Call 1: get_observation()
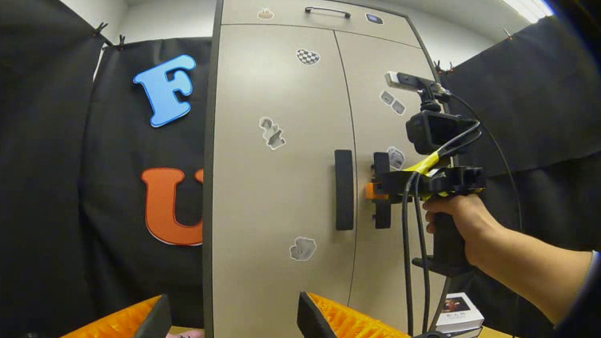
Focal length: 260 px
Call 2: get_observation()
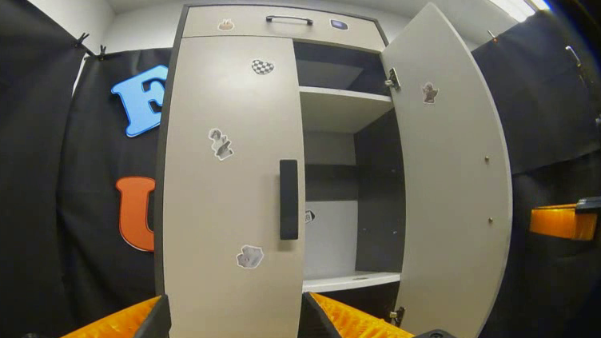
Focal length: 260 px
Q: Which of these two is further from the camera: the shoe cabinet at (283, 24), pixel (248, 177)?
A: shoe cabinet at (283, 24)
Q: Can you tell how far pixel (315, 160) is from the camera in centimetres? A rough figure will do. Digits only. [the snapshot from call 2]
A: 78
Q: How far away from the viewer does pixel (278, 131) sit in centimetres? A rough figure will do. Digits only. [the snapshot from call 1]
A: 44
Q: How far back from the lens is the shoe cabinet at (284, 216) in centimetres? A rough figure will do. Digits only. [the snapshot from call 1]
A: 42
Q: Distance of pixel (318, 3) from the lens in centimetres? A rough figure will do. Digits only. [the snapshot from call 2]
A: 160
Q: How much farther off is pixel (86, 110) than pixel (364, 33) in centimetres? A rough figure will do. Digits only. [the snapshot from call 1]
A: 14
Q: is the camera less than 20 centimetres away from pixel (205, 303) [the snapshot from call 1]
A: no
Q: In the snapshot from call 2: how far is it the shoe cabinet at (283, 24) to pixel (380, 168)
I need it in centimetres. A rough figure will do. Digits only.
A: 47
